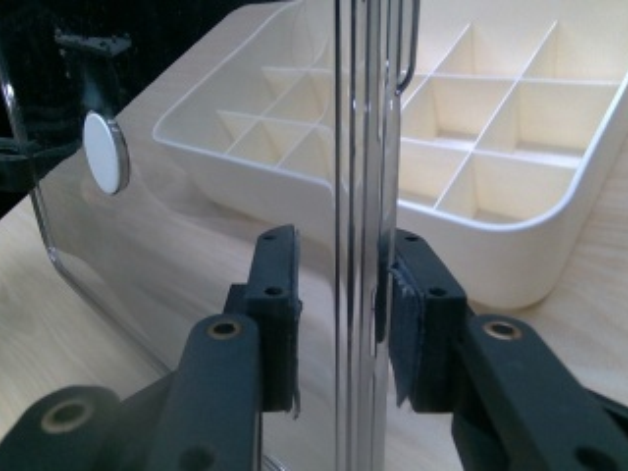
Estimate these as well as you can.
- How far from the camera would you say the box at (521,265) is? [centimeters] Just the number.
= 18
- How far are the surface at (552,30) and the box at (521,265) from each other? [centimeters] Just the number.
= 18
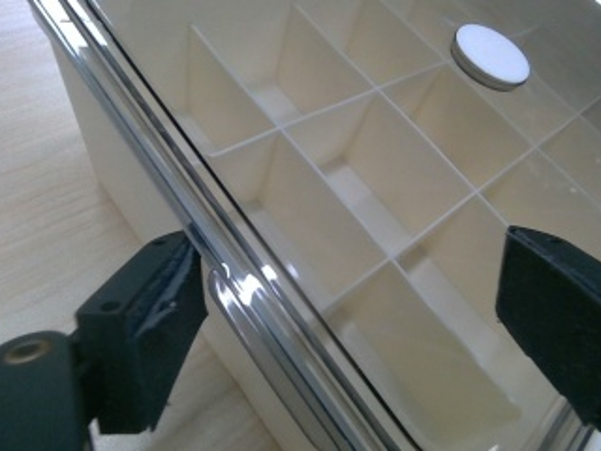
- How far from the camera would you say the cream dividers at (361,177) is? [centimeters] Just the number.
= 21
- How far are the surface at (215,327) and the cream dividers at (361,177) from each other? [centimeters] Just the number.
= 12
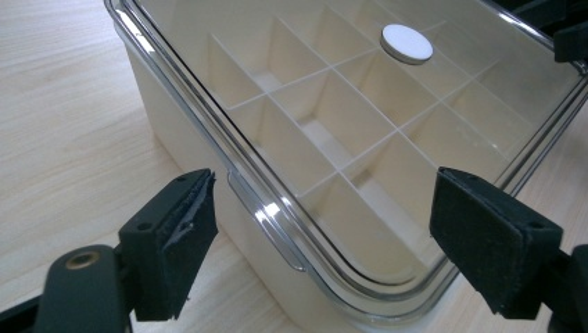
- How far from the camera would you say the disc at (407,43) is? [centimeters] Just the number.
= 19
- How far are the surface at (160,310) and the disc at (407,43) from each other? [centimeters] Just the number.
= 20
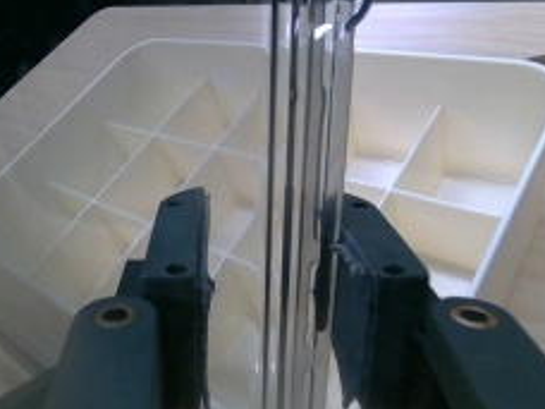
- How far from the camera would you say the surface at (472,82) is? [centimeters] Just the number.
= 26
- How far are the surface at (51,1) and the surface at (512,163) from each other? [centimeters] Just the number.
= 24
